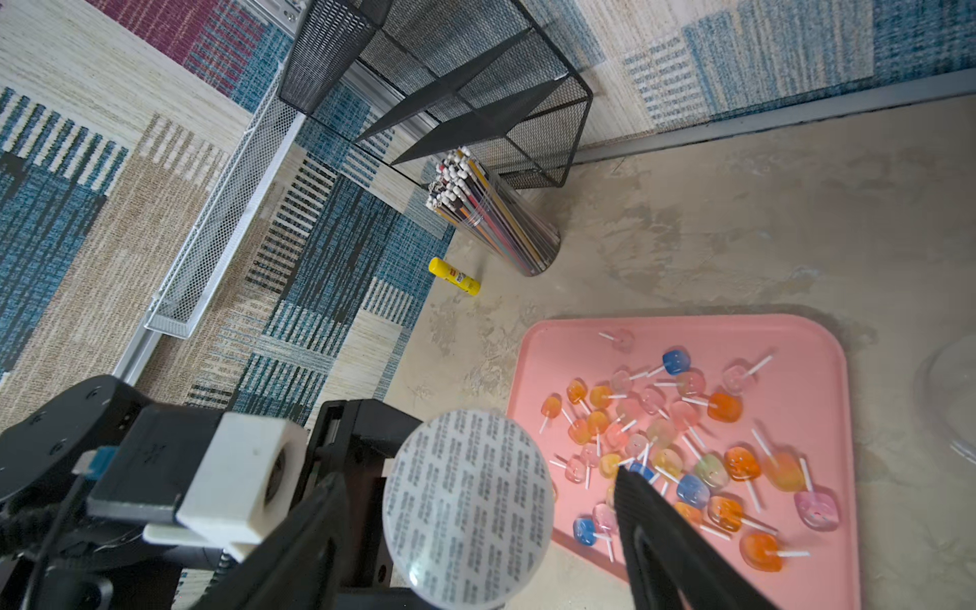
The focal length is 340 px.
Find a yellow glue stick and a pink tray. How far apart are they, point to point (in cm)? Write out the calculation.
Yellow glue stick: pixel (442, 270), depth ≈ 56.2 cm
Pink tray: pixel (798, 405), depth ≈ 25.6 cm
Difference across the image ≈ 32.6 cm
Depth difference = 56.2 - 25.6 = 30.6 cm
Distance = sqrt(difference across the image^2 + depth difference^2) = sqrt(32.6^2 + 30.6^2) = 44.7 cm
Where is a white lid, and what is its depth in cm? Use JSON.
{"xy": [469, 484], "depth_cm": 9.8}
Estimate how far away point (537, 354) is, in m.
0.454
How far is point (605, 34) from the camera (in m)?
0.387
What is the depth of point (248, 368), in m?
0.630
